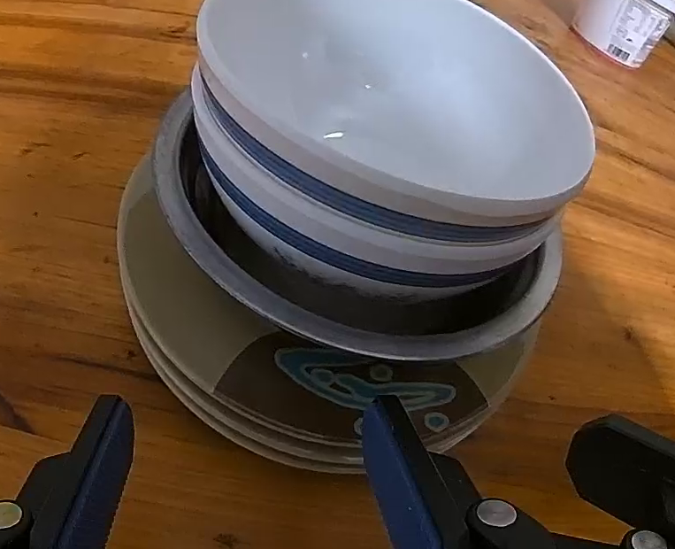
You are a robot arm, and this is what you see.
the depth at pixel (x=115, y=54)?
About 26.9 cm.
the depth at the white bowl at (x=389, y=93)?
About 18.2 cm.
the depth at the white tub at (x=624, y=9)?
About 42.6 cm.
